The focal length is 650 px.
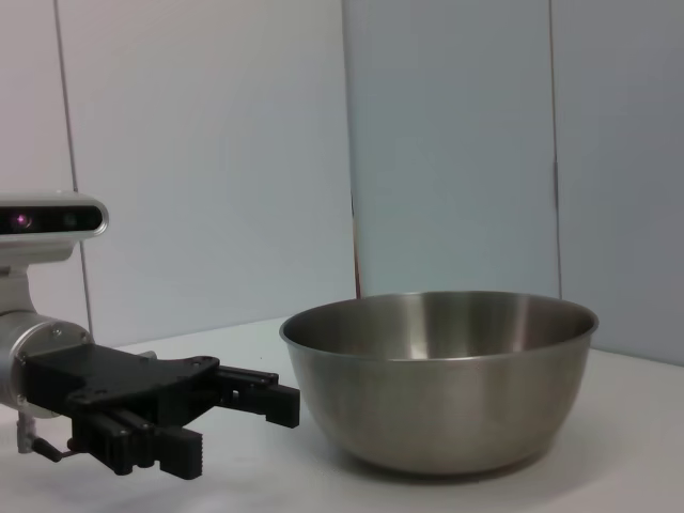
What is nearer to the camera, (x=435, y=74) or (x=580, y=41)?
(x=580, y=41)

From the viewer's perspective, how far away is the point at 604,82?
642 millimetres

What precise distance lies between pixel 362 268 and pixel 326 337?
521mm

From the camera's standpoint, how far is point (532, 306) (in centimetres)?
50.0

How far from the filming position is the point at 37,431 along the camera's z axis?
1.779 feet

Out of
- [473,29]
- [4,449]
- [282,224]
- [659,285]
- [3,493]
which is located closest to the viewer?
[3,493]

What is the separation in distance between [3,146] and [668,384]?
2.431ft

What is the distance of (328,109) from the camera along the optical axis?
983mm

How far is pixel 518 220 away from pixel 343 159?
33.9 cm

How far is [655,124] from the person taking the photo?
60.4 cm

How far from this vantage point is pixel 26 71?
755 mm

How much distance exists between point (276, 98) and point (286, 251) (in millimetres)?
222

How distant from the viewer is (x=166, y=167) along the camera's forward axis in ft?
2.803

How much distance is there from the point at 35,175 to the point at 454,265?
53.2cm

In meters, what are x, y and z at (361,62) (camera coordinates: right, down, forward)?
(0.019, -0.290, 0.962)

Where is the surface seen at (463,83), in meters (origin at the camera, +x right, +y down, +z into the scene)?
(0.140, -0.214, 0.800)

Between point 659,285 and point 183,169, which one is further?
point 183,169

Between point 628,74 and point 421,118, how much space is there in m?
0.306

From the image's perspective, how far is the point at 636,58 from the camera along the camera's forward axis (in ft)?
1.999

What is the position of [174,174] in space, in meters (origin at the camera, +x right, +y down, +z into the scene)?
(-0.231, -0.110, 0.861)

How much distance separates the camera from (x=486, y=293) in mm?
533

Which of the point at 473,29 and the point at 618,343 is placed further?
the point at 473,29

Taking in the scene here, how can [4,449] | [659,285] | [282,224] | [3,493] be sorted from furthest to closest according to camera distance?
[282,224]
[659,285]
[4,449]
[3,493]
